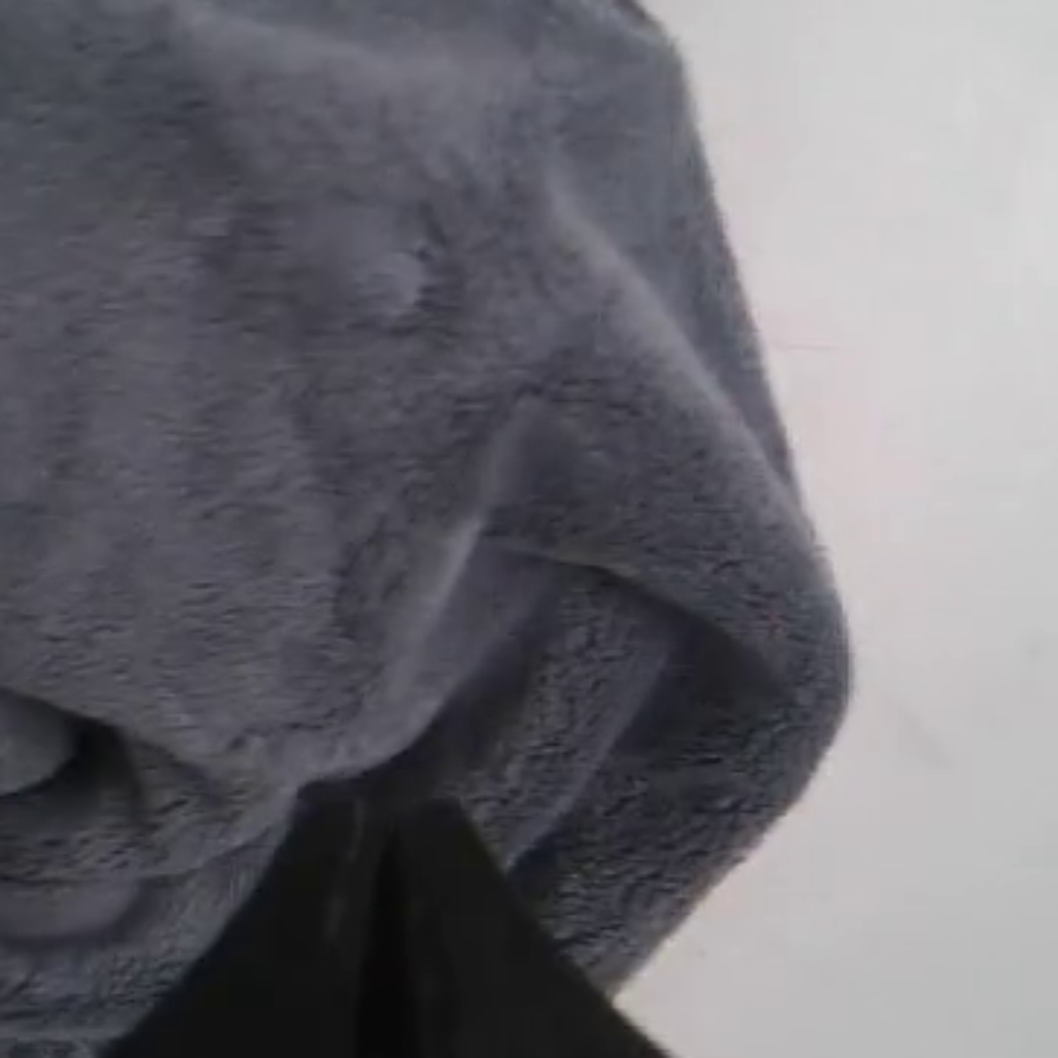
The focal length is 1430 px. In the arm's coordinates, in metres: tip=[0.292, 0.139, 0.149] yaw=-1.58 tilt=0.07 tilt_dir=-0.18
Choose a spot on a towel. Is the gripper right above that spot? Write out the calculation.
Towel: pixel (59, 400)
Where the gripper would land: (361, 662)
Offset right in the image ≈ -0.039 m
Offset up in the image ≈ 0.035 m
Image right, in the arm's axes = (cos(yaw), sin(yaw)) = (cos(-1.58), sin(-1.58)) = (-0.009, -1.000)
Image up, in the arm's axes = (-sin(yaw), cos(yaw)) = (1.000, -0.009)
Move = offset right * image right + offset up * image up = -0.039 * (-0.009, -1.000) + 0.035 * (1.000, -0.009) = (0.035, 0.039) m
Goal = tip + move = (0.292, 0.139) + (0.035, 0.039) = (0.327, 0.178) m
Distance to move = sqrt(0.035^2 + 0.039^2) = 0.052 m
Lined up (within 0.02 m)? 0.052 >= 0.02, so no
